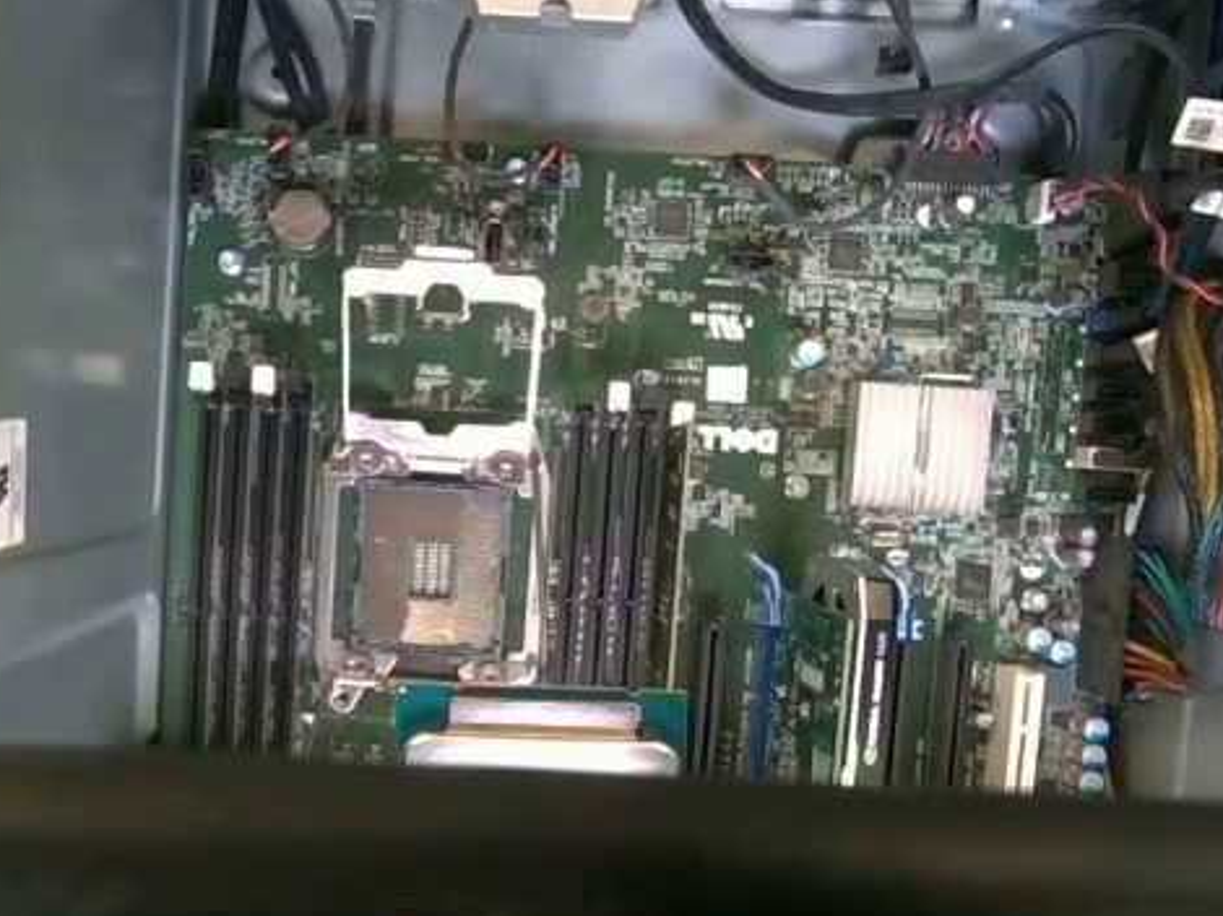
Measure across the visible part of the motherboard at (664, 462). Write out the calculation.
Actual size: about 31.6 cm
Edges: (176, 439), (1122, 485)
Size in the image = sqrt((1122 - 176)^2 + (485 - 439)^2) = 947 px
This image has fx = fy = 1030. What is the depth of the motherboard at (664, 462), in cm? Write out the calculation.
Distance = focal length * actual size / size in the image = 1030 * 31.6 / 947 = 34.4 cm
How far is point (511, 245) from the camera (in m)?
0.344
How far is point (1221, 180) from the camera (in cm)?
28.5
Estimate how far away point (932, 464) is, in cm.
33.5
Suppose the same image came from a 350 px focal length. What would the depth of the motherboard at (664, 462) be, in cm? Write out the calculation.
Distance = focal length * actual size / size in the image = 350 * 31.6 / 947 = 11.7 cm
